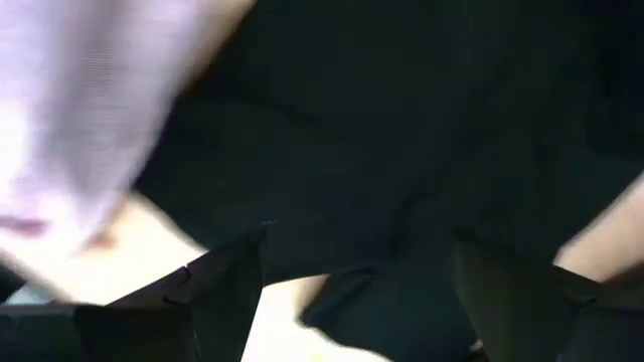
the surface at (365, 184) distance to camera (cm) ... 20
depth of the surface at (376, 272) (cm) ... 22
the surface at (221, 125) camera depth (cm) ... 20
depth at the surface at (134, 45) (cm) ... 18
